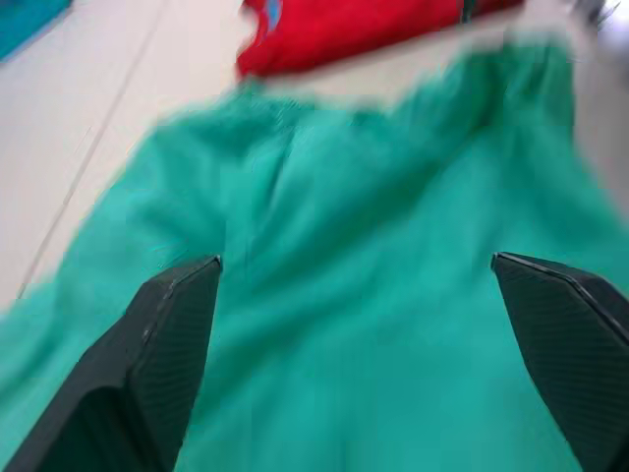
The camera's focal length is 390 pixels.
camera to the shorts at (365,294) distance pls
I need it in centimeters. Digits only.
16.0

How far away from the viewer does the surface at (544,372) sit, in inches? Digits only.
3.1

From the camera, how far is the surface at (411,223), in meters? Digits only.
0.175

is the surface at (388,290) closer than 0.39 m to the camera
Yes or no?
Yes.

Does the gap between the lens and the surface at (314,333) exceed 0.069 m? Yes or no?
Yes.

